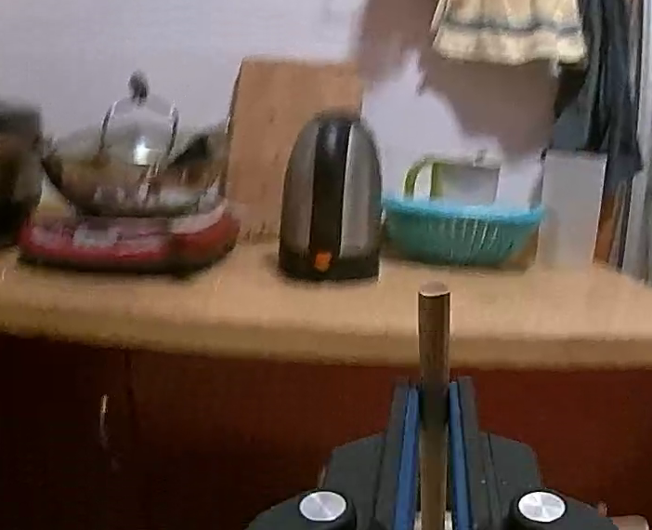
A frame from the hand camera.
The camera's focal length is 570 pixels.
Input: Could you figure out which of the point at (360, 251) and the point at (619, 7) is farther away? Answer in a sentence.
Output: Of the point at (360, 251) and the point at (619, 7), the more distant from the viewpoint is the point at (619, 7).
Input: Tell me the distance from the viewpoint to the point at (643, 125). Answer in a sentence.
Output: Relative to the camera, the point at (643, 125) sits at a depth of 119cm.
Input: Who is nearer to the camera, the point at (69, 437) or the point at (547, 162)? Answer in a sentence.
Output: Looking at the point at (69, 437) and the point at (547, 162), what sits nearer the lens is the point at (69, 437).
Input: What distance separates the point at (504, 124) from the camera? Answer in a sentence.
Output: The range from the camera to the point at (504, 124) is 112cm.
Input: The point at (619, 7) from the point at (605, 17), distance? Answer in a sentence.
Output: The point at (619, 7) and the point at (605, 17) sit about 4cm from each other.
